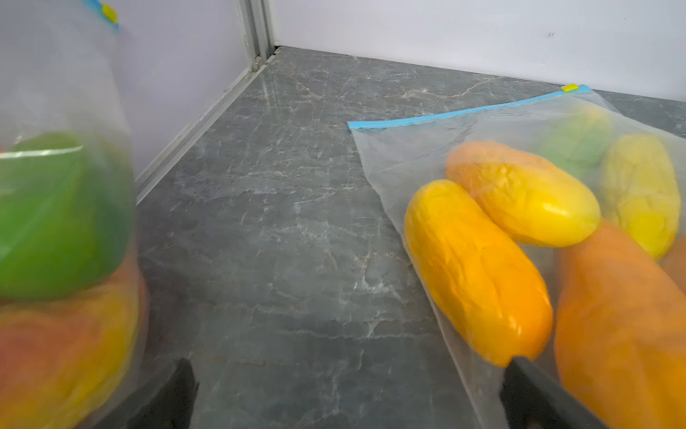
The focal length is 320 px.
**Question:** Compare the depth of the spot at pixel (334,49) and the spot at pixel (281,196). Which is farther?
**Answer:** The spot at pixel (334,49).

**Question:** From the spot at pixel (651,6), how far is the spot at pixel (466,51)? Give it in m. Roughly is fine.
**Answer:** 0.19 metres.

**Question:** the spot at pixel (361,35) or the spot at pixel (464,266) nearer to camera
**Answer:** The spot at pixel (464,266).

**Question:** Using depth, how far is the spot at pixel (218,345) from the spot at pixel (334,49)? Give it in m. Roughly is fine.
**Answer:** 0.42 metres.

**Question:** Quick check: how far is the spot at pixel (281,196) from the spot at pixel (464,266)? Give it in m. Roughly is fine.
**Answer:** 0.16 metres.

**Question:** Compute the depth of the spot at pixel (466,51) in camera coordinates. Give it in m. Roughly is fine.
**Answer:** 0.42 metres.

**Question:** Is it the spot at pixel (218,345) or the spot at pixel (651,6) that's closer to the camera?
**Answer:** The spot at pixel (218,345).

